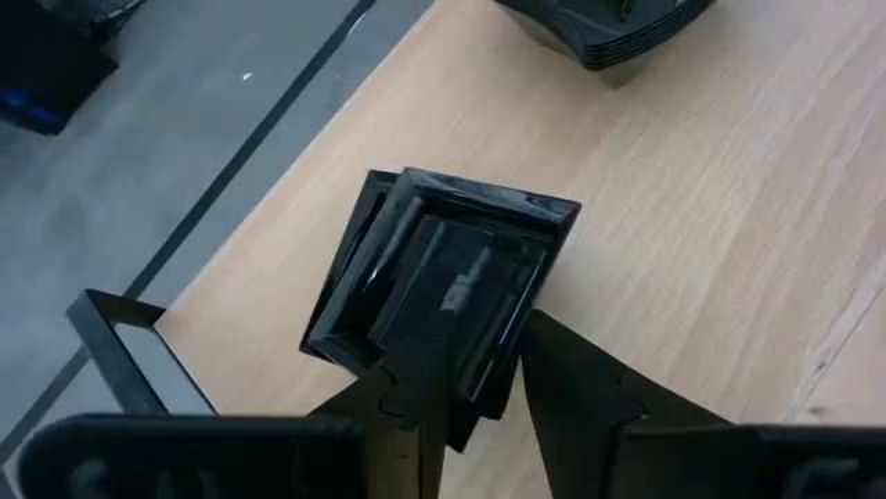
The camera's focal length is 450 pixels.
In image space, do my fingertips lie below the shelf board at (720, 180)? Yes
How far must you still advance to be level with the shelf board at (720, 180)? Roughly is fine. 4 centimeters
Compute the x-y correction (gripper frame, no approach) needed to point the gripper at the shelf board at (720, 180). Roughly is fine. Right 7 centimeters; up 3 centimeters
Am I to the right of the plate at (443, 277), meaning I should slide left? Yes
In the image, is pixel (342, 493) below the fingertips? Yes
